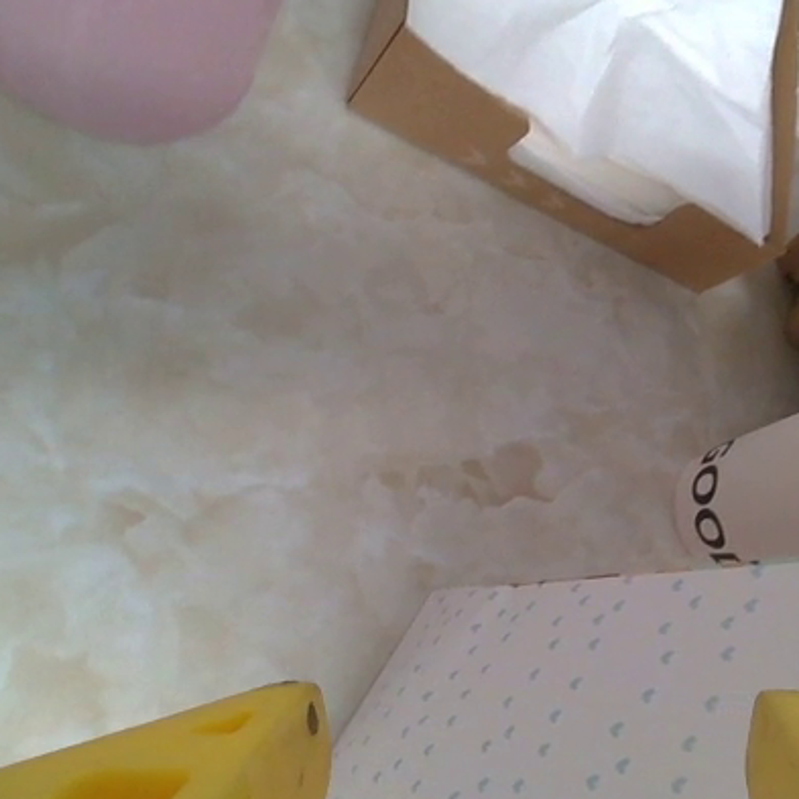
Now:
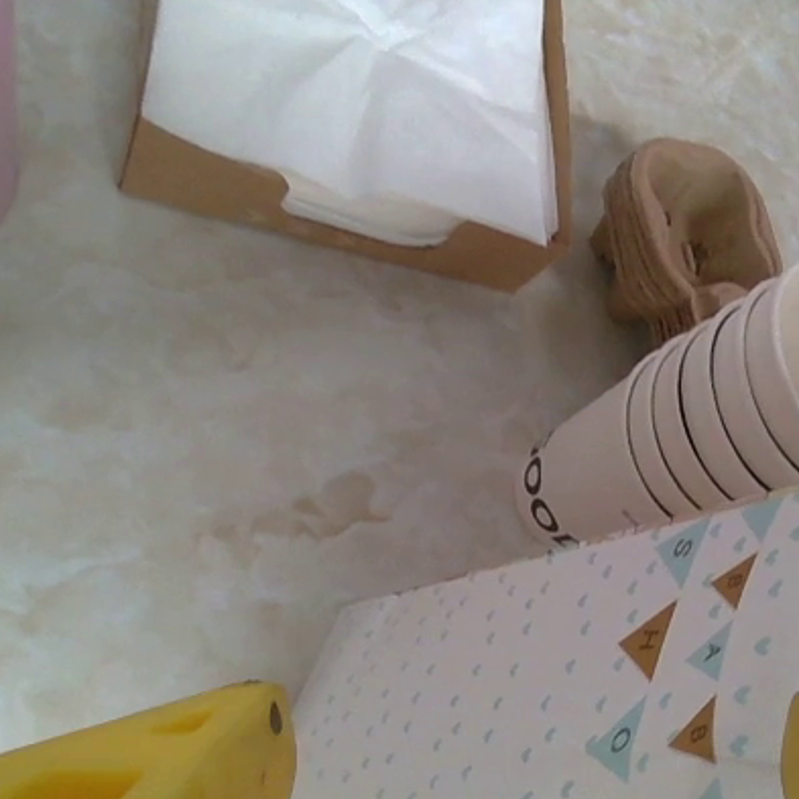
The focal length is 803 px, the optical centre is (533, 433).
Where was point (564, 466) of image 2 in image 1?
[745, 480]
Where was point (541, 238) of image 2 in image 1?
[757, 238]
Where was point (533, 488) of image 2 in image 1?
[703, 498]
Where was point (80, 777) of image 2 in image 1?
on the gripper
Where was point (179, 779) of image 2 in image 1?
on the gripper
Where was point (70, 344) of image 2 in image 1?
[275, 250]
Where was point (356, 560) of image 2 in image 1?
[514, 536]
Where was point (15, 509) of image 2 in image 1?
[196, 408]
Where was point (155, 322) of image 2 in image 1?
[359, 245]
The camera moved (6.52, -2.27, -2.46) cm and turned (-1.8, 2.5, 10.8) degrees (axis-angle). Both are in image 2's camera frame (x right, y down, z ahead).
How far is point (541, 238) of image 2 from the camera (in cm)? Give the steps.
In image 1: (757, 238)
Lens distortion: small
Corrected for the turn = (757, 238) rotated by (1.8, -2.5, -10.8) degrees = (679, 178)
Parallax in x = 679 - 541 = 138 px
Pixels from centre = 679 - 533 = 146 px
Depth = (focal length · move right - pixels from centre · move ahead) / parallax = (803 · 6.52 - 146 · (-2.46)) / 138 = (5235.56 - (-359.16)) / 138 = 5594.72 / 138 = 40.5 cm
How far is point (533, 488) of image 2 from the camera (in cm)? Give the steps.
In image 1: (703, 498)
Lens distortion: small
Corrected for the turn = (703, 498) rotated by (1.8, -2.5, -10.8) degrees = (673, 443)
Parallax in x = 673 - 533 = 140 px
Pixels from centre = 673 - 533 = 140 px
Depth = (focal length · move right - pixels from centre · move ahead) / parallax = (803 · 6.52 - 140 · (-2.46)) / 140 = (5235.56 - (-344.4)) / 140 = 5579.96 / 140 = 39.9 cm
